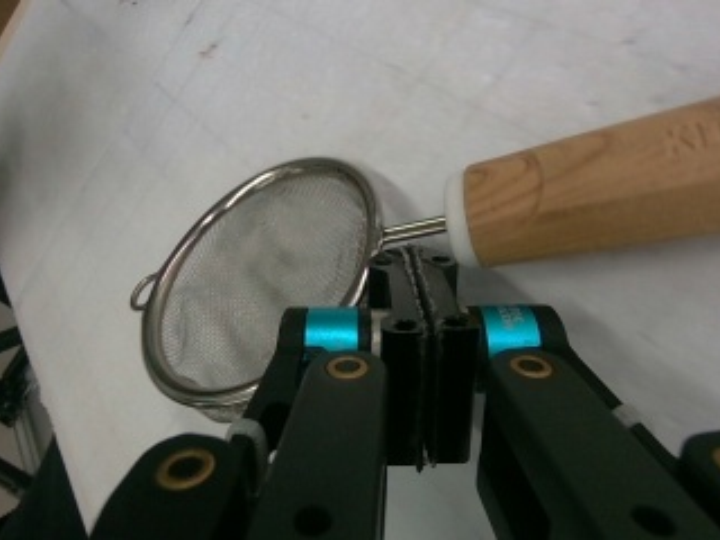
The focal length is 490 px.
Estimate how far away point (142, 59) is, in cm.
21.6
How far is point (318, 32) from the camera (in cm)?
15.5
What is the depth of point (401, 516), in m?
0.10
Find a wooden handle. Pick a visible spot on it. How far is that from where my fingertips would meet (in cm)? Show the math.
Where the fingertips would meet: pixel (395, 298), depth ≈ 11.2 cm
Wooden handle: pixel (716, 165), depth ≈ 7.4 cm
Ahead = object depth - fingertip depth = 7.4 - 11.2 = -3.8 cm
Right of the fingertips ≈ 4.6 cm
Down from the fingertips ≈ -2.3 cm
Straight-line distance = √(ahead² + right² + down²) = √((-3.8)² + 4.6² + (-2.3)²) = 6.4 cm
